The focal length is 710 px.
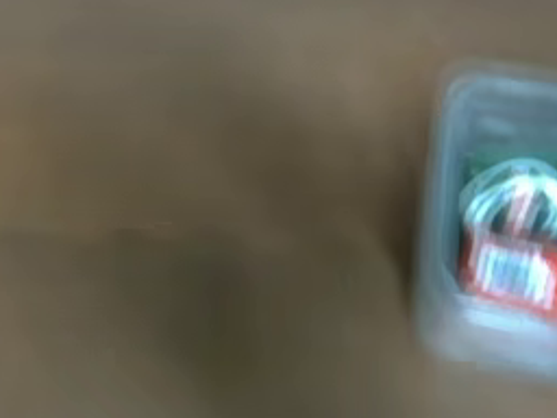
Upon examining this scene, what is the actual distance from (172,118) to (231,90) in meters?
0.046

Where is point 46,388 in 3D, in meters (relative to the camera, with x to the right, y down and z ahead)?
(-0.133, 0.103, 0.394)

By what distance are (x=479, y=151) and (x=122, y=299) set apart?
0.731 ft

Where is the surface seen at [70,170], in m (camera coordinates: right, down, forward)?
(-0.138, -0.025, 0.457)

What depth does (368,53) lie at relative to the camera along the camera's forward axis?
1.658 feet

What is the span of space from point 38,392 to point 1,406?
0.022 metres

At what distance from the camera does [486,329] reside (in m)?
0.334

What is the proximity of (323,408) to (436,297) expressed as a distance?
4.07 inches

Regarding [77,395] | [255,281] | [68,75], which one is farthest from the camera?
[68,75]

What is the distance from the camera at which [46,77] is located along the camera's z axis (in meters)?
0.491

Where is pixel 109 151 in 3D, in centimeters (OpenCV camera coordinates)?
(-11.4, -3.9, 46.5)

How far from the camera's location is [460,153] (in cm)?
40.7

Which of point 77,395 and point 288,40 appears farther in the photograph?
point 288,40

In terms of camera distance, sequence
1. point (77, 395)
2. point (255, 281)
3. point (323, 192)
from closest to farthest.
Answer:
point (77, 395)
point (255, 281)
point (323, 192)

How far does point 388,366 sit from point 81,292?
0.185 m

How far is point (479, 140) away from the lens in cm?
41.0

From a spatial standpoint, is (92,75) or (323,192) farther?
(92,75)

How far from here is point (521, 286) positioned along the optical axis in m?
0.336

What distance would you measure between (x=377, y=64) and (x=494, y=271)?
0.210 metres

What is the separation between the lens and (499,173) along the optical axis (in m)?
0.397

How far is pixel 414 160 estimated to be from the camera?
46.7cm

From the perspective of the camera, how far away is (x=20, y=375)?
39.6 cm

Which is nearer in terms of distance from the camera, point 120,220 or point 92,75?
point 120,220
